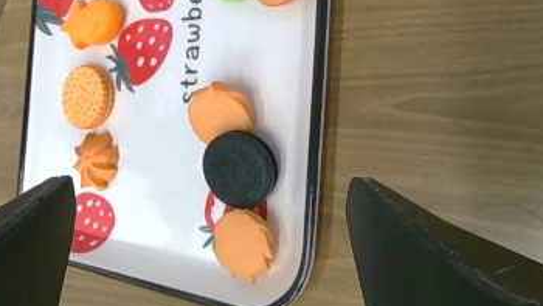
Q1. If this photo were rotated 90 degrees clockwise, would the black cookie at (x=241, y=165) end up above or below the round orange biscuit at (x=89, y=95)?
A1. below

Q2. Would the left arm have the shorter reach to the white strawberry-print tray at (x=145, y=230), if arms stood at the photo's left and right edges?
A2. yes

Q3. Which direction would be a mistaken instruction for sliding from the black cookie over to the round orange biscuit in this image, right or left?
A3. right

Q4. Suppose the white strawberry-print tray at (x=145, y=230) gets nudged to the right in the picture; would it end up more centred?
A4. yes

